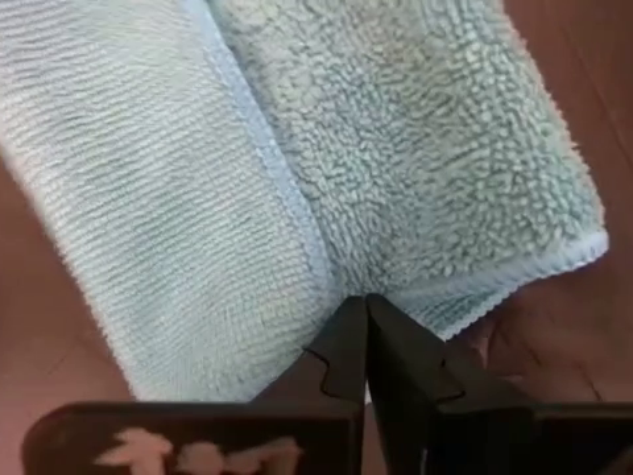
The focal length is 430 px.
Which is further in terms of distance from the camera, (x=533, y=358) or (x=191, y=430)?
(x=533, y=358)

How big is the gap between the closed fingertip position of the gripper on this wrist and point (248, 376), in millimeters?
35

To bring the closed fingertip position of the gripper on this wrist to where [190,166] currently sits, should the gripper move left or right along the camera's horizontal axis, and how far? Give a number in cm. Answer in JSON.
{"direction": "left", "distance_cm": 4.2}

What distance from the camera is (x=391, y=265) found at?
0.105 meters

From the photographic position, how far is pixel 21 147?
99mm

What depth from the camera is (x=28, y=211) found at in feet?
0.402

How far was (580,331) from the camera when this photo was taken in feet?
0.351

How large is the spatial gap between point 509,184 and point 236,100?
0.065 meters

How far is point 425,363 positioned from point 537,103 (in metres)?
0.057

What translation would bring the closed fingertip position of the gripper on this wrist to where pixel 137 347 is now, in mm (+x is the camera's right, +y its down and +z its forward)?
(-58, 9, 2)

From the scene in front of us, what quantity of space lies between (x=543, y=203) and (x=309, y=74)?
5.8 centimetres

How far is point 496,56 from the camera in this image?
8.4 centimetres

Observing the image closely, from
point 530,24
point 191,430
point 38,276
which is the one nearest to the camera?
point 191,430

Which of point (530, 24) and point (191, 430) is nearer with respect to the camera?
point (191, 430)

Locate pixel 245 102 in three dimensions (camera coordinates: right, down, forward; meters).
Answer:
(-0.017, -0.032, 0.102)

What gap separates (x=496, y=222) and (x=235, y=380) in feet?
0.251

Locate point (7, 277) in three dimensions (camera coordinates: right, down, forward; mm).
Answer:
(-92, 12, 127)

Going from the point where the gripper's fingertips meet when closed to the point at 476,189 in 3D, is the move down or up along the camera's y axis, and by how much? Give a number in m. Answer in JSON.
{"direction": "up", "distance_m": 0.030}

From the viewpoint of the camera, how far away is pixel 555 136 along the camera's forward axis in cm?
8.5

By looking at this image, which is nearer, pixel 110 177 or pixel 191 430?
pixel 191 430

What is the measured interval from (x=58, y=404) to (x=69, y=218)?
6.7 centimetres

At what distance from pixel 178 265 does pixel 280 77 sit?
5.2cm

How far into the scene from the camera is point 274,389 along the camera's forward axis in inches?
2.39

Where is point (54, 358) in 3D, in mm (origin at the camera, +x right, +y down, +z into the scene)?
(-80, 37, 130)

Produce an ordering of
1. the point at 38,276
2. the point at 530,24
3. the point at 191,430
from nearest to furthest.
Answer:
1. the point at 191,430
2. the point at 530,24
3. the point at 38,276

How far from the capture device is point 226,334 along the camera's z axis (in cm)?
11.1

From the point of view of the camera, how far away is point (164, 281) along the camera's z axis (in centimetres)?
10.8
